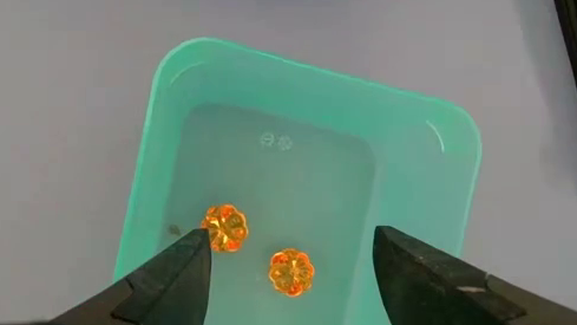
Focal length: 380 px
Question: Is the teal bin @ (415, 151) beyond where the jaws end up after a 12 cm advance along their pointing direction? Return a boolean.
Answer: false

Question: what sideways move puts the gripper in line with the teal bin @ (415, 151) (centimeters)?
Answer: right: 6.7 cm

